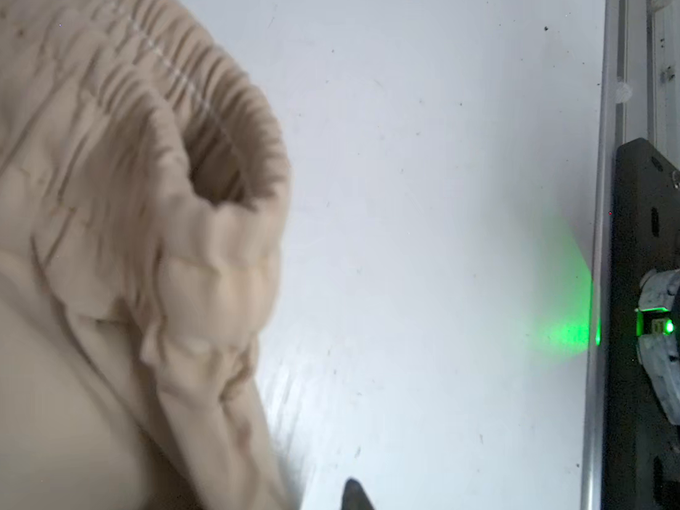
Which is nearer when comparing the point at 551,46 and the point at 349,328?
the point at 349,328

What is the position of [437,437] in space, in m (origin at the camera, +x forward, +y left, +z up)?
(0.134, -0.029, -0.053)

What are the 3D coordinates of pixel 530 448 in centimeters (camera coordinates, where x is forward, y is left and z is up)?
(15.7, -6.6, -6.4)

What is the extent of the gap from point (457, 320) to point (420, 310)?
0.054ft

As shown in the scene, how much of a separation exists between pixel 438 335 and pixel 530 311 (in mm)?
51

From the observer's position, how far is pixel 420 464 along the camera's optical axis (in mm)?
129

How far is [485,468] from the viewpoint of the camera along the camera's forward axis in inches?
5.63

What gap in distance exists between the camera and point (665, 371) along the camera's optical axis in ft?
0.597

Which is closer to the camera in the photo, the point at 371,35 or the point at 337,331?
the point at 337,331

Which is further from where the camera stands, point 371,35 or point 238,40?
point 371,35

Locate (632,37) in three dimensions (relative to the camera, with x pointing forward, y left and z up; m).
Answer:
(0.287, -0.178, 0.126)

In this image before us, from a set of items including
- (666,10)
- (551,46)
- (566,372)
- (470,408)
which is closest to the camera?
(470,408)

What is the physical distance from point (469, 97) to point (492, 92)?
1.7 centimetres

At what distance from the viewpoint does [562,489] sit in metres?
0.162

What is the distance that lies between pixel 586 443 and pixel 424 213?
108 mm

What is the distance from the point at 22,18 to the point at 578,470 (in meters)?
0.212

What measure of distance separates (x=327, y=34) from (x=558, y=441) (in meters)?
0.162

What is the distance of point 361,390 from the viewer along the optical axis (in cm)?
12.2

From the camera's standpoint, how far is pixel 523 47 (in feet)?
0.703

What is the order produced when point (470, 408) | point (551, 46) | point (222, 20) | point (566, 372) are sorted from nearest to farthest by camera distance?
point (222, 20) → point (470, 408) → point (566, 372) → point (551, 46)

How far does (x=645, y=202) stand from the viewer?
0.737 feet

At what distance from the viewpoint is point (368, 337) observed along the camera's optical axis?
5.01 inches

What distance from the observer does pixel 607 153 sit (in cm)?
23.8
